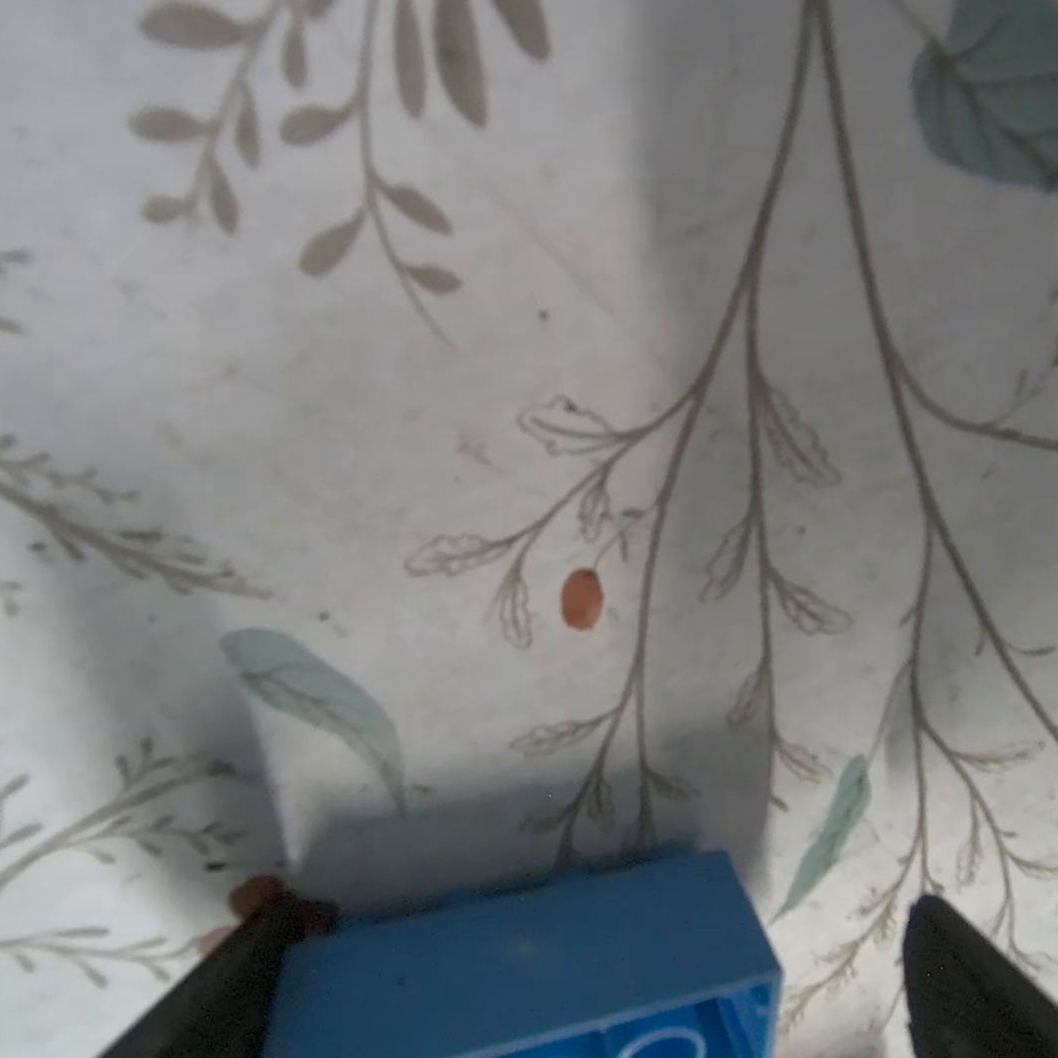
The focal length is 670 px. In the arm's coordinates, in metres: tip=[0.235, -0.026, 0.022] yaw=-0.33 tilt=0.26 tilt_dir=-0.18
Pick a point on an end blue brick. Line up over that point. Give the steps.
End blue brick: at (520, 993)
Where the gripper would land: (597, 931)
Error right in the picture ≈ -0.011 m
Error up in the picture ≈ 0.006 m (measured in the arm's xy plane; from this camera angle, the point appears below the landing spot)
Picture right, in the arm's axes = (cos(yaw), sin(yaw)) = (cos(-0.33), sin(-0.33)) = (0.946, -0.324)
Picture up, in the arm's axes = (-sin(yaw), cos(yaw)) = (0.324, 0.946)
Move = error right × picture right + error up × picture up = -0.011 × (0.946, -0.324) + 0.006 × (0.324, 0.946) = (-0.008, 0.009) m
New position = tip + move = (0.235, -0.026) + (-0.008, 0.009) = (0.227, -0.017) m
Distance to move = √((-0.008)² + 0.009²) = 0.012 m
Lined up already (within 0.02 m)? 0.012 < 0.02, so yes
